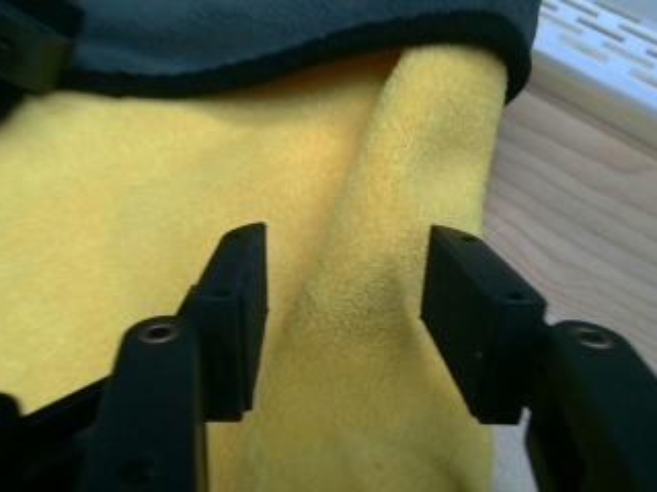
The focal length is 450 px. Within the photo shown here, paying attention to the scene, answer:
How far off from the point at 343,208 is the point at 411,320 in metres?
0.036

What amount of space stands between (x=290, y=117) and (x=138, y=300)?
3.54 inches

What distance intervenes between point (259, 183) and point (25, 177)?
0.085 metres

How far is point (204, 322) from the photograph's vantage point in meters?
0.073

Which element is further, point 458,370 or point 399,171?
point 399,171

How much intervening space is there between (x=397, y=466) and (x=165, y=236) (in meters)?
0.093

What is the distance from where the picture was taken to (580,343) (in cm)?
6.8

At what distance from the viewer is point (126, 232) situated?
0.461ft

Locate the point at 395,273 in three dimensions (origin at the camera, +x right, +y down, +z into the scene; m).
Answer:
(0.017, 0.007, 0.113)

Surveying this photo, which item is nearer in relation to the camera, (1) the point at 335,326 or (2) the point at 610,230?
(1) the point at 335,326

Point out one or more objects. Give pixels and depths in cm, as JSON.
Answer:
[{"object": "white rack", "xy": [633, 70], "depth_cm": 18.7}]

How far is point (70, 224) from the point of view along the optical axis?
0.475 ft

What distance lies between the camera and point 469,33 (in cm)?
13.6

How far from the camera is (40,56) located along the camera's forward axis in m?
0.155

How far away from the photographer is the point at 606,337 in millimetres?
70

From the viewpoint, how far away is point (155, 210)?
14.7 cm

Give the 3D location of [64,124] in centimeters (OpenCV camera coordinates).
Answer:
(-10.3, -4.8, 16.9)
